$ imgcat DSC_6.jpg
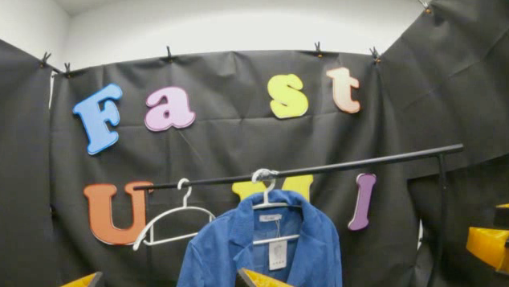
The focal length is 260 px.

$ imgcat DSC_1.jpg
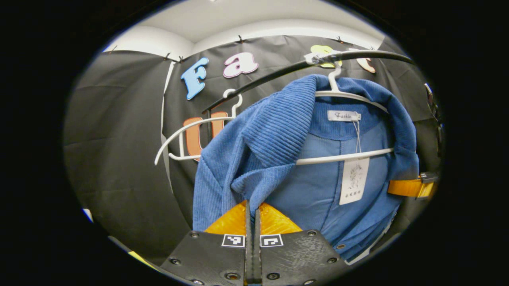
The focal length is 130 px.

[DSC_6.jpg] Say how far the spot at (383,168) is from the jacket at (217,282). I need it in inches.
Best guess: 36.5 inches.
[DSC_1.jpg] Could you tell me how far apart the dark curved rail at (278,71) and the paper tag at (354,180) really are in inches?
Straight line: 9.0 inches.
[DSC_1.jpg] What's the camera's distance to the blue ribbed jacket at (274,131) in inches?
Roughly 4.4 inches from the viewpoint.
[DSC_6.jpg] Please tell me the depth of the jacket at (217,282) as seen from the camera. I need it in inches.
18.5 inches.
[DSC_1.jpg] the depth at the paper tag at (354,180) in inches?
The camera is 5.1 inches from the paper tag at (354,180).
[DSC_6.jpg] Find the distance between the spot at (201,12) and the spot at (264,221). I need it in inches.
roughly 67.3 inches
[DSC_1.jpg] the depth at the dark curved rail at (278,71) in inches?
7.2 inches or so.
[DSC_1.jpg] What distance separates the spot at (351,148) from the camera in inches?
Roughly 5.1 inches from the viewpoint.
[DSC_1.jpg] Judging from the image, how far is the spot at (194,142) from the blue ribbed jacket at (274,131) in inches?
About 24.5 inches.
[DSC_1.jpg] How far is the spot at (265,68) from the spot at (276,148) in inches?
It comes to 25.1 inches.
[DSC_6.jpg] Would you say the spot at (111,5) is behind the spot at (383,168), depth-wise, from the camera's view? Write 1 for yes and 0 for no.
1
